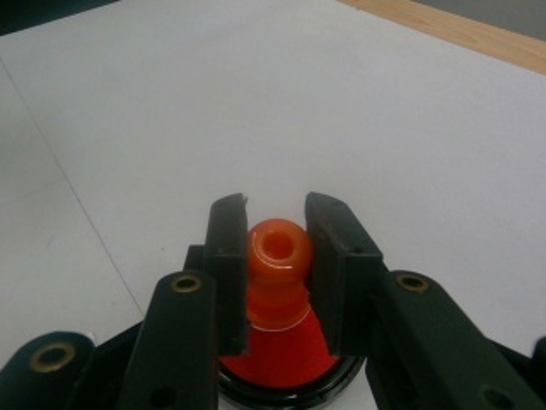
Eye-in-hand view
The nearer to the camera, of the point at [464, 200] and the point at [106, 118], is the point at [464, 200].
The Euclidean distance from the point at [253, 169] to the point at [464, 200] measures 109 mm.
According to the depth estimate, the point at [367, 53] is 295 mm from the camera.
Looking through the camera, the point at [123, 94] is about 264 mm away.
